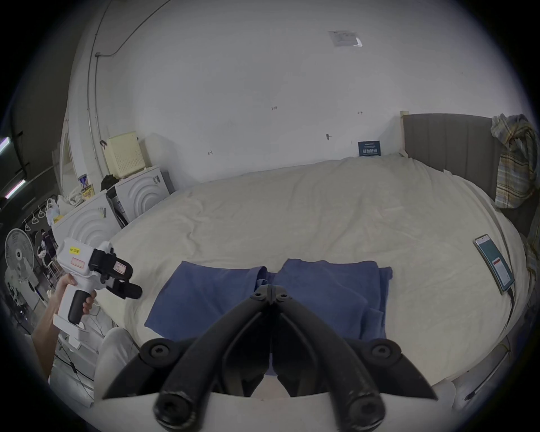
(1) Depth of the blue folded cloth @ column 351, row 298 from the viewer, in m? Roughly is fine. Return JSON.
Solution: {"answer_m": 0.16}
